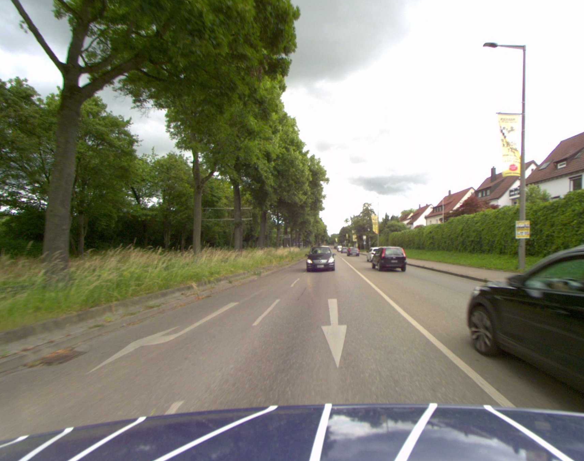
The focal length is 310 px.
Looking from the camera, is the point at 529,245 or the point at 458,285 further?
the point at 529,245

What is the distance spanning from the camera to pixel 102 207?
28335 millimetres

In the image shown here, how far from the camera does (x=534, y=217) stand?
15508 millimetres

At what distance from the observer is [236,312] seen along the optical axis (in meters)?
8.26

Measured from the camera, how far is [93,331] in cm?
664

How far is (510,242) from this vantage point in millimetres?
17594

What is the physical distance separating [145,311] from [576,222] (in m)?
17.2

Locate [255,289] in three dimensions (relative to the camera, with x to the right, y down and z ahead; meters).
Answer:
(-1.41, 2.44, 12.96)

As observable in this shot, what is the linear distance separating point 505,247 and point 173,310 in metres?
19.2

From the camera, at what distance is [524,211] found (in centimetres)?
1376

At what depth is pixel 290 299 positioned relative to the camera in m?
9.79

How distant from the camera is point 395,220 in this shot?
64.6m

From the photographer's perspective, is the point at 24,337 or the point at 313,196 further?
the point at 313,196

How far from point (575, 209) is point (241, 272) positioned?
16224 millimetres

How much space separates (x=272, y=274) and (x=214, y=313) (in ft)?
37.9

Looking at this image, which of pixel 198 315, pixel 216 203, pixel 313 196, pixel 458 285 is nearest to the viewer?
pixel 198 315

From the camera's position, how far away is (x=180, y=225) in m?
40.5

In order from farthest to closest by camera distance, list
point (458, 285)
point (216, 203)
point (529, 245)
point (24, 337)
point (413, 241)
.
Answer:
point (216, 203) → point (413, 241) → point (529, 245) → point (458, 285) → point (24, 337)

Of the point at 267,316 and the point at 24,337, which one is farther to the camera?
the point at 267,316

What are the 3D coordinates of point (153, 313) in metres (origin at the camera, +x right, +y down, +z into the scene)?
(-3.42, 2.12, 8.22)

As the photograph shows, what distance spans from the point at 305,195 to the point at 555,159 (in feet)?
90.8

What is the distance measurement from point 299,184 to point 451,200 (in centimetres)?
4676

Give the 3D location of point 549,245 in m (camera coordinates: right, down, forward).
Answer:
(13.14, 0.73, 14.28)
